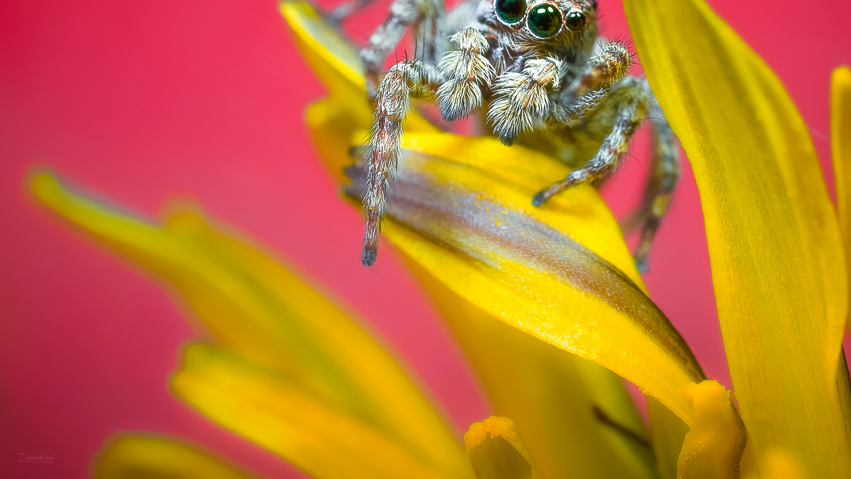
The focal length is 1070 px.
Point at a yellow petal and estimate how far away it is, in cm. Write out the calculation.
Position in the image: (523, 248)
Endpoints: (295, 29), (730, 458)
Apparent size = sqrt((730 - 295)^2 + (458 - 29)^2) = 611 px
True size ≈ 1.2 cm
Distance from the camera = focal length * true size / apparent size = 1070 * 1.2 / 611 = 2.1 cm
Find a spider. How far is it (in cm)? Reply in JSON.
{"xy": [509, 80], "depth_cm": 2.4}
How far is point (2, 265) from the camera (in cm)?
3.1
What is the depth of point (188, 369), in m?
0.022
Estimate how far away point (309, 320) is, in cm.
2.4
